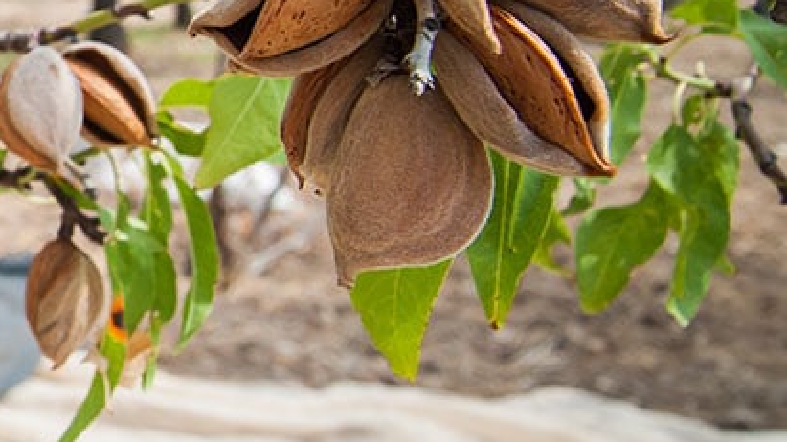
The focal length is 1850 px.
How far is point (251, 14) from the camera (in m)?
0.302
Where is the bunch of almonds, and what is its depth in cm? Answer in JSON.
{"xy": [364, 16], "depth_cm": 29.9}
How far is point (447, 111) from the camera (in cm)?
29.8
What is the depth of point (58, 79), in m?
0.417
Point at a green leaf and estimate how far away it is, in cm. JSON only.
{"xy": [697, 203], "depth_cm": 46.1}
